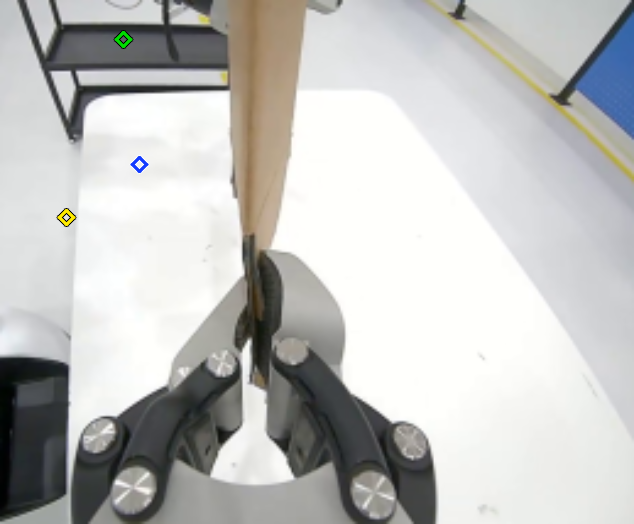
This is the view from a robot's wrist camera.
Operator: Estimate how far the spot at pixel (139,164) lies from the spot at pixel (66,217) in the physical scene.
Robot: 81.9 centimeters
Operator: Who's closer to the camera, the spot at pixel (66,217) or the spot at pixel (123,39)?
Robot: the spot at pixel (66,217)
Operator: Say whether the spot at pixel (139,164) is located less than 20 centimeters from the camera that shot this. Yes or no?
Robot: no
